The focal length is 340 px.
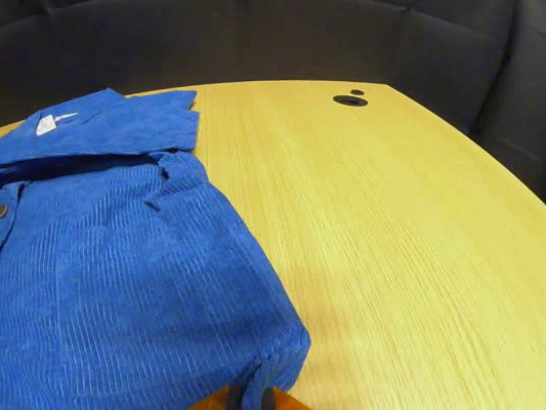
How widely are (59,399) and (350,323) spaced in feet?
0.579

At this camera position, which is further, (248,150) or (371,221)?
(248,150)

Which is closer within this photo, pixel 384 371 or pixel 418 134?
pixel 384 371

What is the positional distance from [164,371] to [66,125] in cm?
45.0

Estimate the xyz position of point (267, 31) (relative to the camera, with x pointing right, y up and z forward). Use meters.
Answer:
(-0.001, 0.366, 0.525)

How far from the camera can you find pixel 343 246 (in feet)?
0.766

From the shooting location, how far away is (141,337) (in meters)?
0.158

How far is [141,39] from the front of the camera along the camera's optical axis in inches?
19.14

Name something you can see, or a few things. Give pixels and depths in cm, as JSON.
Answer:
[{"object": "garment", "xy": [80, 295], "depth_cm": 17.7}, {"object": "desk", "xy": [459, 275], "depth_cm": 21.1}]

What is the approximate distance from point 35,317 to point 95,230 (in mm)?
90

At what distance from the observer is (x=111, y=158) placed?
30.4 centimetres

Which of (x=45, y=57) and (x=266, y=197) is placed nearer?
(x=266, y=197)

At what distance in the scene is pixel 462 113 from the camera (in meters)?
0.711

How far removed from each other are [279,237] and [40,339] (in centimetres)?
18.4

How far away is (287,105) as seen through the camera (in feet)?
1.598

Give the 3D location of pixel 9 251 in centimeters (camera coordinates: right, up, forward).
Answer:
(-21.1, -3.1, 20.0)

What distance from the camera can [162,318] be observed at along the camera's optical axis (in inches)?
6.66

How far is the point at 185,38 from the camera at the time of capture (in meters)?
0.507
